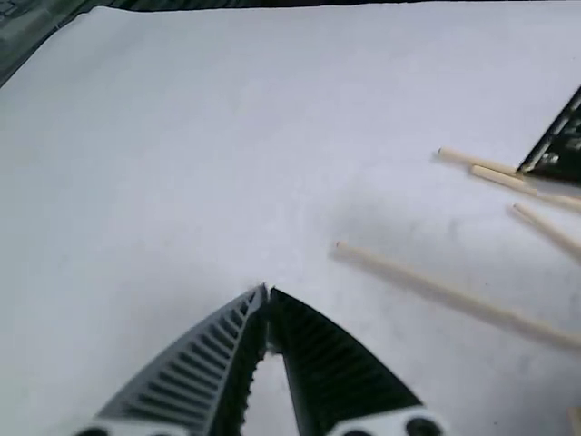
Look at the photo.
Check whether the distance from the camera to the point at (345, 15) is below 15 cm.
No.
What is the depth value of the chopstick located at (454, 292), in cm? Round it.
19 cm.
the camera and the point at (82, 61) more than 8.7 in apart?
Yes.
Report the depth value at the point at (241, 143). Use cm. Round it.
26 cm.
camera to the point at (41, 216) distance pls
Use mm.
255 mm.
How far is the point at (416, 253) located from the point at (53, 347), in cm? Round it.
19 cm.
